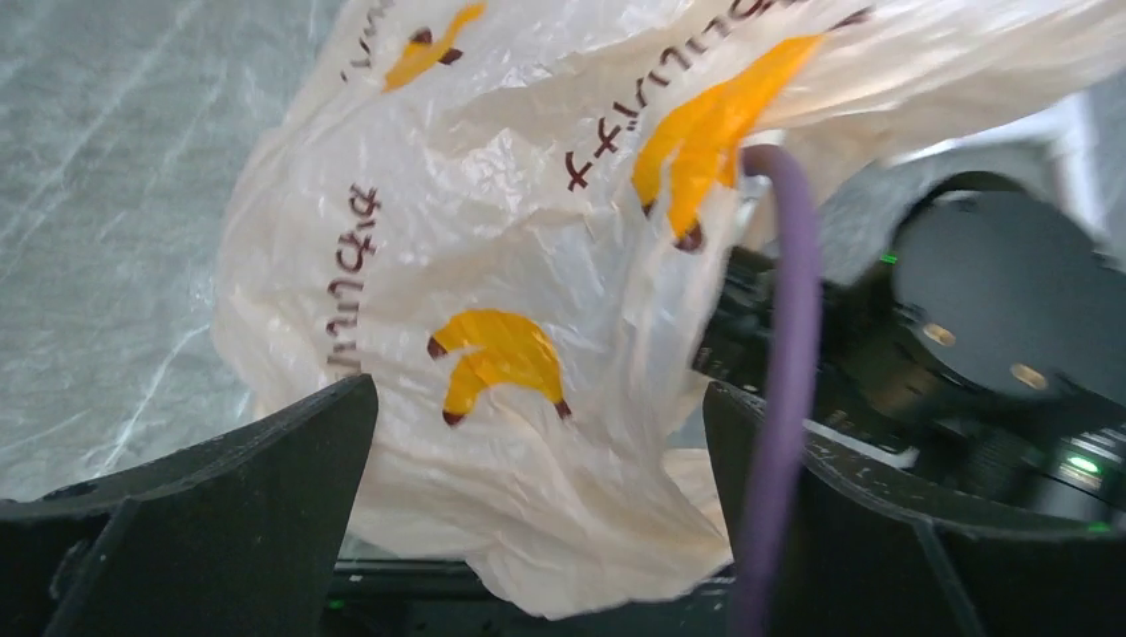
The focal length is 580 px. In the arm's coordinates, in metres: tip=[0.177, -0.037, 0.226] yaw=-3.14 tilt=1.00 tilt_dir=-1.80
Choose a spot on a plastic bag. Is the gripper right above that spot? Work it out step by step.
Plastic bag: pixel (486, 224)
Going straight down, the gripper lands at: (434, 372)
Gap right in the picture ≈ -0.015 m, ignoring height (the point only appears right of the landing spot because of the viewpoint)
Gap up in the picture ≈ 0.042 m
Picture right, in the arm's axes = (cos(yaw), sin(yaw)) = (cos(-3.14), sin(-3.14)) = (-1.000, -0.002)
Picture up, in the arm's axes = (-sin(yaw), cos(yaw)) = (0.002, -1.000)
Move = gap right × picture right + gap up × picture up = -0.015 × (-1.000, -0.002) + 0.042 × (0.002, -1.000) = (0.015, -0.042) m
New position = tip + move = (0.177, -0.037) + (0.015, -0.042) = (0.192, -0.079) m
Distance to move = √(0.015² + (-0.042)²) = 0.045 m
Lined up (within 0.02 m)? 0.045 ≥ 0.02, so no
